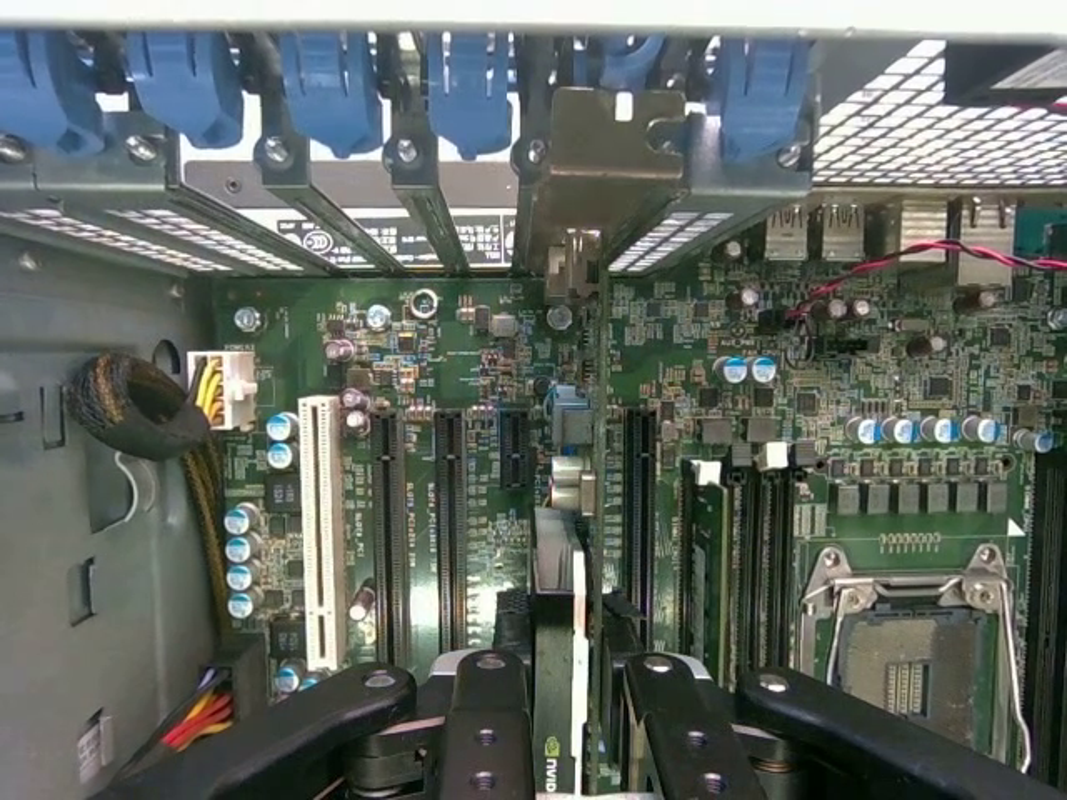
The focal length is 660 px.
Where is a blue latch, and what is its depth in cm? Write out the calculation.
Position in the image: (469, 75)
Opposite edges: (428, 96), (507, 94)
Size in the image = √((507 - 428)² + (96 - 94)²) = 79 px
Actual size ≈ 1.1 cm
Depth = focal length × actual size / size in the image = 660 × 1.1 / 79 = 9.2 cm
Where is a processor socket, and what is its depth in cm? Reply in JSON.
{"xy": [909, 640], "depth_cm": 22.5}
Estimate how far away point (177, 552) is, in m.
0.20
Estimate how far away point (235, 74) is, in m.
0.09
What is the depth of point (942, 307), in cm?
21.9
